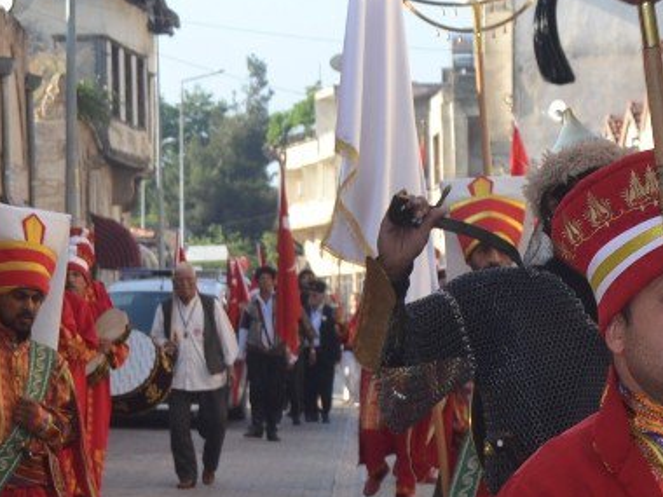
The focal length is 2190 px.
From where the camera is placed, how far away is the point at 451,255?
10.9 metres

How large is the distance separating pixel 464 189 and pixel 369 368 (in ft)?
13.4

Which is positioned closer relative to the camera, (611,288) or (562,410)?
(611,288)

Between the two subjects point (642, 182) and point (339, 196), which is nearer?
point (642, 182)

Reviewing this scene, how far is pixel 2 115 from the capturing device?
32847 millimetres

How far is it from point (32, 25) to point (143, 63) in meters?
7.76

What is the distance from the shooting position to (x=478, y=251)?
8131 mm

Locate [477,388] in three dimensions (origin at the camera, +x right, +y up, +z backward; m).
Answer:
(0.37, -0.36, -5.60)

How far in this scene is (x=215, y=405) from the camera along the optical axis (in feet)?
63.9

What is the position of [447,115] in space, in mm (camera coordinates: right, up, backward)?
(3638, 4158, -68625)

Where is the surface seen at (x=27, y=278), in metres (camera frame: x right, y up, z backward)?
(-1.17, -0.12, -8.54)

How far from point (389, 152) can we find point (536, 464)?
509 cm

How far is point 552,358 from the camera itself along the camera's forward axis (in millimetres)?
5424

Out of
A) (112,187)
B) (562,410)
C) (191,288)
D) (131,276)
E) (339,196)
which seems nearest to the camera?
(562,410)

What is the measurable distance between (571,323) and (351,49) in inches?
134

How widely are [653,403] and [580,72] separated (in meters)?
48.5

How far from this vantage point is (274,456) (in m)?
23.2

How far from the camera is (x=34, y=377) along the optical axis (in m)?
8.50

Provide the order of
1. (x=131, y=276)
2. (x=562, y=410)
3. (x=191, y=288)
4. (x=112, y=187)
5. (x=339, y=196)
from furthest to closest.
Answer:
(x=112, y=187)
(x=131, y=276)
(x=191, y=288)
(x=339, y=196)
(x=562, y=410)

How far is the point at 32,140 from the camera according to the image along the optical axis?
35817 millimetres

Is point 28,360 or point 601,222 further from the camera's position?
point 28,360

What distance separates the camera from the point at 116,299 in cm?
2706

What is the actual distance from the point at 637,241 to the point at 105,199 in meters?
52.5
